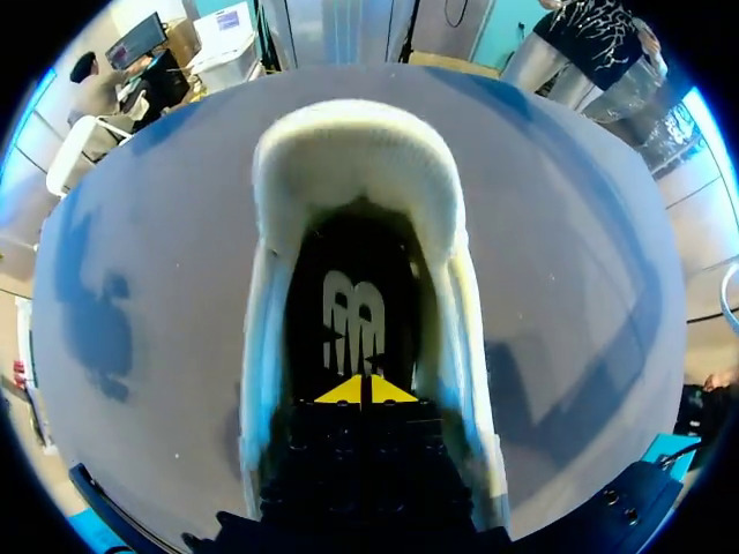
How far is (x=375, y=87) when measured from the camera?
0.19 m

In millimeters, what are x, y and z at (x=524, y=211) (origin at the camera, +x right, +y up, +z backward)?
(134, 60, -172)

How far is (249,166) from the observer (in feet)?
0.56

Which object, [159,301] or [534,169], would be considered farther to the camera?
[534,169]

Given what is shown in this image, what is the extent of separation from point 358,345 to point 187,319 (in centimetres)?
13.7

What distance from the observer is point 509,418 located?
0.14 m

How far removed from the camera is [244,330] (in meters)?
0.15

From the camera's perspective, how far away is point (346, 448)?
62mm

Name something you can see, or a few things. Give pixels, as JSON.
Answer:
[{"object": "heel collar", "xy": [358, 150]}, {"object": "black insole", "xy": [352, 311]}]

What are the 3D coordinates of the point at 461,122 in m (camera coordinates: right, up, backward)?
(0.091, 0.155, -0.188)

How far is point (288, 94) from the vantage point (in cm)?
18.9

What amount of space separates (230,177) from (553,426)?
1.146 feet

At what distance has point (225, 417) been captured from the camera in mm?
133

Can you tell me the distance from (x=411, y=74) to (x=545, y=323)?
292 millimetres

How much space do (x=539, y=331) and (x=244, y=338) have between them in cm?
21.5

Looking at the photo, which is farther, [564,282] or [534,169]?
[534,169]

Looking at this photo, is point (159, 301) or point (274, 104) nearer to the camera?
point (159, 301)

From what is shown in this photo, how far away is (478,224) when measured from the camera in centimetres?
16.7
